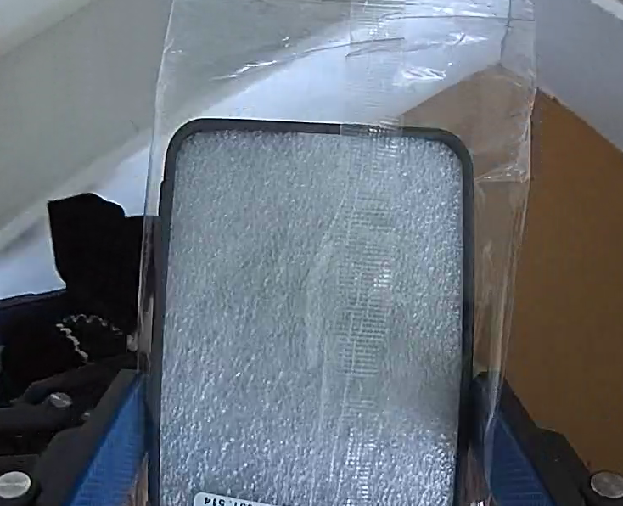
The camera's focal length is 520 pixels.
### Camera-to-surface at 256,114 range? (in millimeters)
Estimated at 124 mm.

### Find the depth of the surface at 279,126. (in millimeters)
Roughly 123 mm from the viewpoint.

### Could you work out the distance between the surface at 60,473 and the surface at 279,126? (in millimeters)
Best guess: 89 mm.

### Now determine: the surface at 20,27 or the surface at 60,473, which is farther from the camera?
Farther: the surface at 20,27

### What depth would a depth sensor at the camera report for the surface at 353,27? (in millimeters)
Maybe 132 mm.

### What depth does the camera see the surface at 238,213 at? (in millimeters)
Somewhere near 119 mm.

